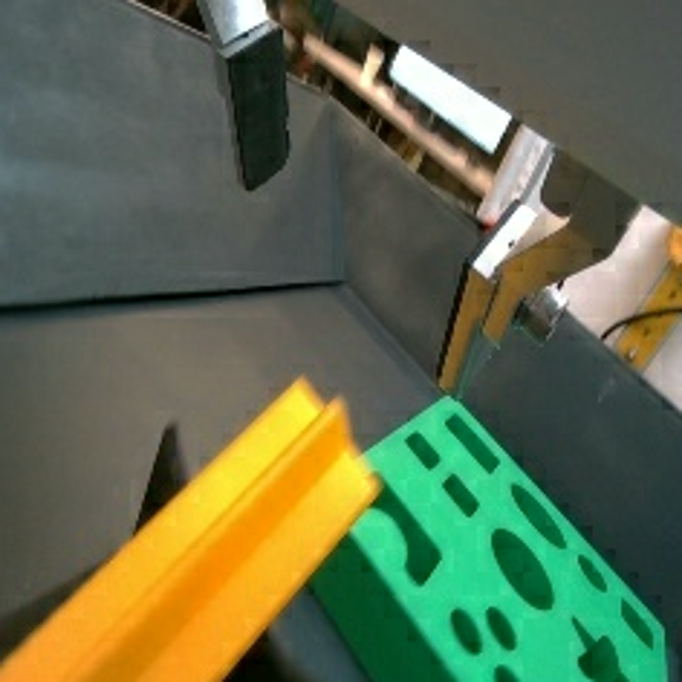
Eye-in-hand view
(1) closer to camera: point (183, 209) or point (296, 437)?
Solution: point (296, 437)
(2) How distant is point (660, 469) from point (183, 209)? A rough figure will do.
Solution: around 53 cm
(3) quick check: point (200, 119) or point (388, 449) closer to cam?
Solution: point (388, 449)
(4) camera-to-point (660, 469) minus camera-to-point (91, 437)? A rough figure will do.
Solution: around 20 cm
(5) Let me know the depth of point (674, 657). A rough figure will do.
Solution: around 46 cm
(6) Checking: how far is point (388, 449) from point (200, 119)? A rough figure will do.
Solution: around 32 cm
